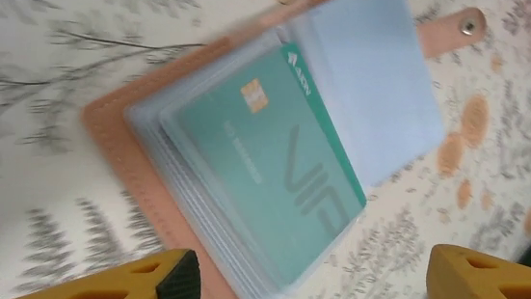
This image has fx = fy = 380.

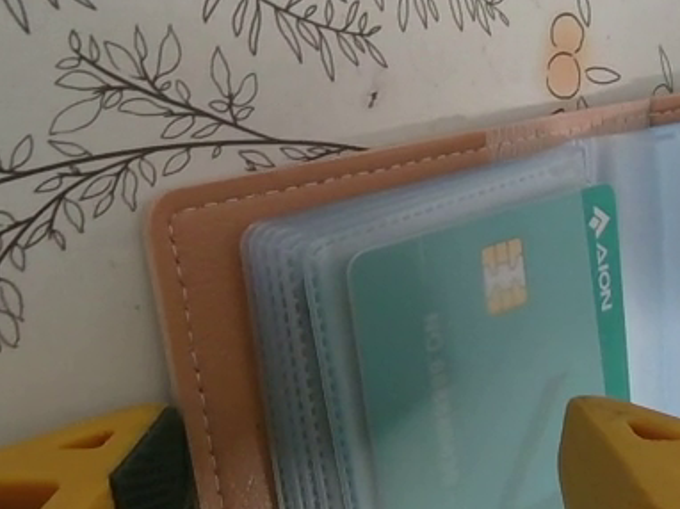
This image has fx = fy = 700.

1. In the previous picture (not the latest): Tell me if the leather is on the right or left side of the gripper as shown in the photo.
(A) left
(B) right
B
